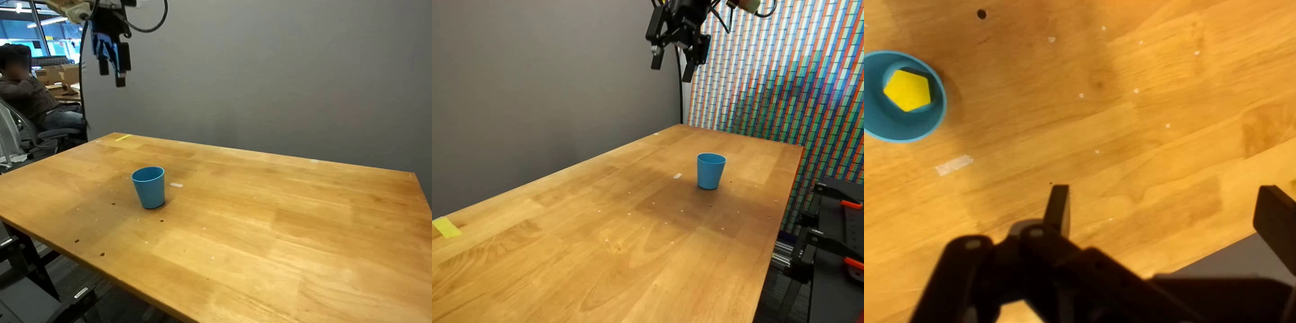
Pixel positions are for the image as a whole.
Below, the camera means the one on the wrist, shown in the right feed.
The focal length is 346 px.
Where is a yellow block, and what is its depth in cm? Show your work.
Location: (908, 90)
Edges: (902, 110), (914, 73)
Span in pixels = √((914 − 902)² + (110 − 73)²) = 39 px
Physical span ≈ 4.1 cm
Distance = focal length × physical span / span in pixels = 346 × 4.1 / 39 = 36.4 cm
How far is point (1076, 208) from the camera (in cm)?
47.0
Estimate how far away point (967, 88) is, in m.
0.380
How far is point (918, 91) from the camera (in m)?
0.358
